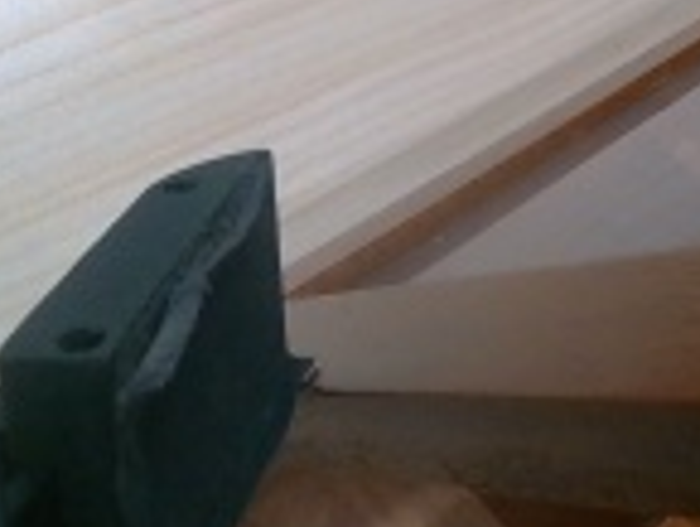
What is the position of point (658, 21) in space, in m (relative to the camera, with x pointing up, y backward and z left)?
(0.079, -0.328, -0.101)

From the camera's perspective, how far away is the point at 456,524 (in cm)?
22.0

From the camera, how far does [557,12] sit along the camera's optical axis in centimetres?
32.0

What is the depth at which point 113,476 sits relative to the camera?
0.073 metres

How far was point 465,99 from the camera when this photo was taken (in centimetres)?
29.2

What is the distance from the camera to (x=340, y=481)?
22.2cm

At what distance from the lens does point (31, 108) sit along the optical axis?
262 millimetres

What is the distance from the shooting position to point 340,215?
0.261 meters

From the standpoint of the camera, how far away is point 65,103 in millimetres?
266

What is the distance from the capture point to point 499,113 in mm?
291
